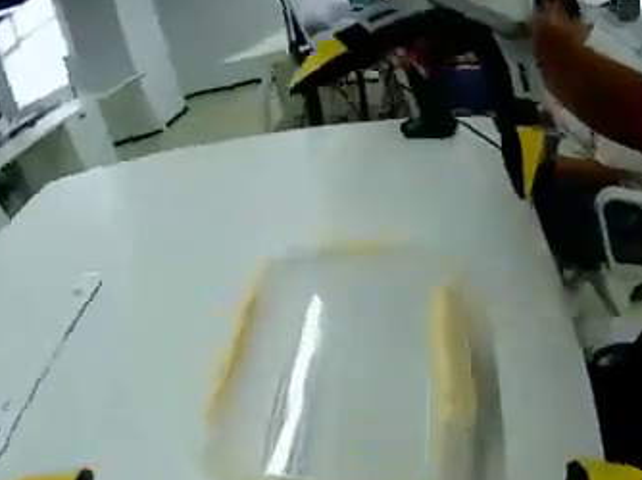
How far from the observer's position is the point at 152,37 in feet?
12.334

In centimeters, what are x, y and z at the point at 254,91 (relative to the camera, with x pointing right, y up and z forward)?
(-76.5, 174.1, 445.9)

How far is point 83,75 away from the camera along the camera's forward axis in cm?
366.3

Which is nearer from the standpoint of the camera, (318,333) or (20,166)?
(318,333)

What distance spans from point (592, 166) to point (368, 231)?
69.0cm

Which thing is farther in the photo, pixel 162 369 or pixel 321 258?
pixel 321 258

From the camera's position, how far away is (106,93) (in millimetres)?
3004

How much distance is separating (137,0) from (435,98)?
424.3cm

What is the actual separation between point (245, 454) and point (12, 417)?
30.5 cm

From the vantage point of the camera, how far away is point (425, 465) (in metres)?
0.240

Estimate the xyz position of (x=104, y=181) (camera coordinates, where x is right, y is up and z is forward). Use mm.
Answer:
(-514, 151, 867)

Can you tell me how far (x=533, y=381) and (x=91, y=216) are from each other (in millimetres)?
779

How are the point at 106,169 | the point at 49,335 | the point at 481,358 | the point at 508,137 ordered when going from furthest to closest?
the point at 106,169 → the point at 49,335 → the point at 481,358 → the point at 508,137

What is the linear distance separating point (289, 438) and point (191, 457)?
8.2 cm

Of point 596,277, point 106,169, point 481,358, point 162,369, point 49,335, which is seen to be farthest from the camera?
point 596,277

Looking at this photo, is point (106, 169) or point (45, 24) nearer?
point (106, 169)

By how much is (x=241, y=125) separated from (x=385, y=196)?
3.087 m

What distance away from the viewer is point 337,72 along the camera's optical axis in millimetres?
267

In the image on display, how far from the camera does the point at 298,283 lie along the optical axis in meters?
0.423

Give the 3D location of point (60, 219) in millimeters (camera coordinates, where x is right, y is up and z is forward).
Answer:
(-563, 58, 749)

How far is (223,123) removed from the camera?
355.9 centimetres

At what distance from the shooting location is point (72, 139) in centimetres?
245.2

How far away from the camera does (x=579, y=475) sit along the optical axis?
82mm
